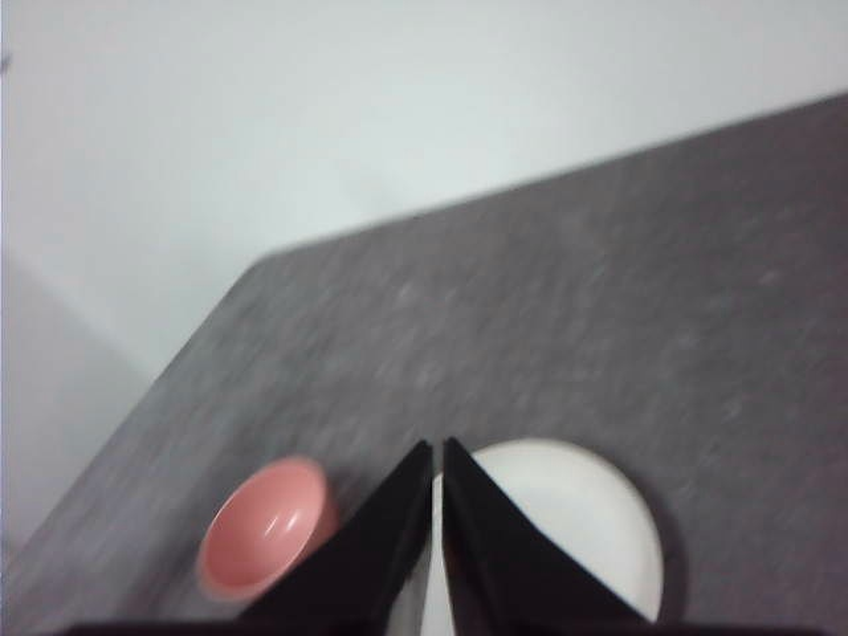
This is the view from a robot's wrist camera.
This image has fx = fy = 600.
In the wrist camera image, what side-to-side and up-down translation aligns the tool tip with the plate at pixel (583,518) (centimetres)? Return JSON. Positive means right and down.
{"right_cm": 10.4, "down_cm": 21.1}
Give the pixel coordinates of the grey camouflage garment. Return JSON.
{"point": null}
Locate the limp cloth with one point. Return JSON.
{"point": null}
